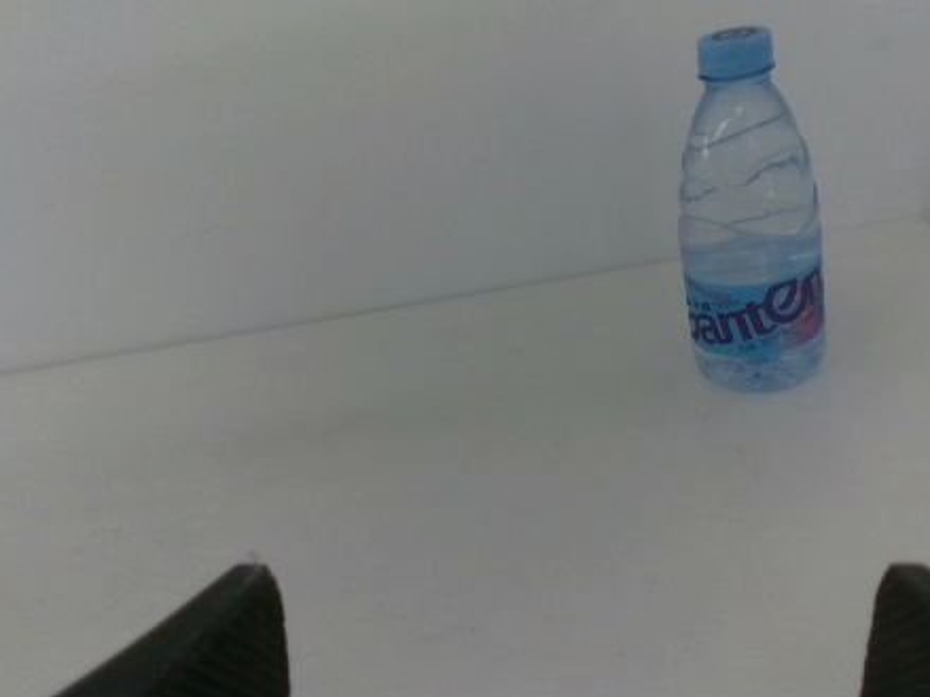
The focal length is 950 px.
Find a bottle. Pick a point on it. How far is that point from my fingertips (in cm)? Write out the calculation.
Where the fingertips would meet: pixel (570, 644), depth ~ 11.9 cm
Bottle: pixel (748, 191), depth ~ 42.6 cm
Ahead = object depth - fingertip depth = 42.6 - 11.9 = 30.7 cm
Right of the fingertips ~ 9.8 cm
Down from the fingertips ~ -11.8 cm
Distance = sqrt(ahead**2 + right**2 + down**2) = sqrt(30.7**2 + 9.8**2 + (-11.8)**2) = 34.3 cm
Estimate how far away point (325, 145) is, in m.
0.588
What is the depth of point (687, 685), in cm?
31.9
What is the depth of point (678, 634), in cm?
34.0
